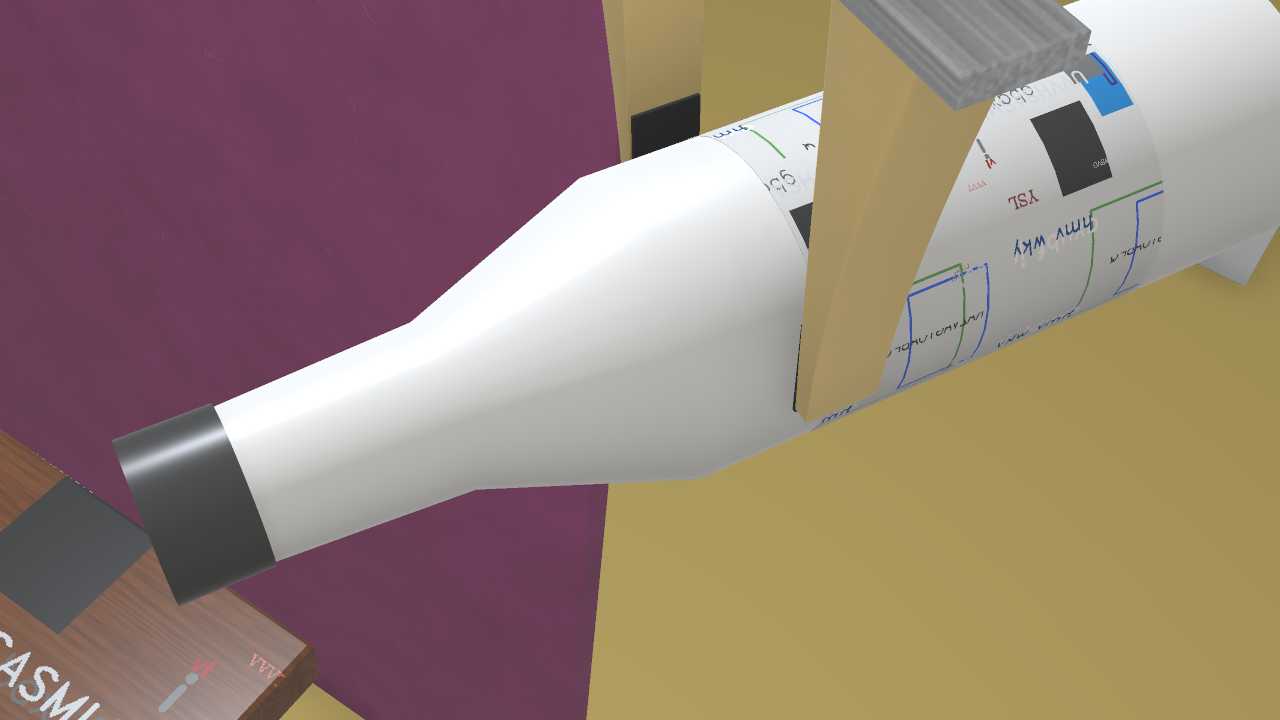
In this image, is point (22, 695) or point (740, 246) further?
point (22, 695)

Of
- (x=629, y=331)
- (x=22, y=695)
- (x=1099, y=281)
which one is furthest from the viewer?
(x=22, y=695)

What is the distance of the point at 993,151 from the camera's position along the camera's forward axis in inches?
10.82

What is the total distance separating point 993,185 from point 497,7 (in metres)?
0.388

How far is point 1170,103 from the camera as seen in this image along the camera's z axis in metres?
0.286

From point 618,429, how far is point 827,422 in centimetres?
4.6

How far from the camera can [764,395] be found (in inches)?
10.39

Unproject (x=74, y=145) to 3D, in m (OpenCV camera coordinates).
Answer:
(-0.345, -0.131, 0.928)

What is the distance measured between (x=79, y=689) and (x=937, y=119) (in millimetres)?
527

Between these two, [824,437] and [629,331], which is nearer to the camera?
[629,331]

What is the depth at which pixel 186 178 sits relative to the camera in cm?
87.2

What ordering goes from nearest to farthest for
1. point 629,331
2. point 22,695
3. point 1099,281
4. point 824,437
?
point 629,331 → point 1099,281 → point 22,695 → point 824,437

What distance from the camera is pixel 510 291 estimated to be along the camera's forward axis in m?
0.260

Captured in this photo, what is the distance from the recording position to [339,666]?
4.135 ft

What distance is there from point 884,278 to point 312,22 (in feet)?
1.716

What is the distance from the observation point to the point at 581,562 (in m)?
0.894

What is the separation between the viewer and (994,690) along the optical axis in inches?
53.96

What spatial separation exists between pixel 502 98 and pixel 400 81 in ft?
0.204

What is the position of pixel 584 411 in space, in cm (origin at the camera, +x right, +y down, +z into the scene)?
(-0.9, 0.9, 25.8)

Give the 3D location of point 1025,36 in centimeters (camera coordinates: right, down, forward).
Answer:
(4.7, -3.9, 18.5)

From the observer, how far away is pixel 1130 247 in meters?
0.289

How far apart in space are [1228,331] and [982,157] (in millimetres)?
1511
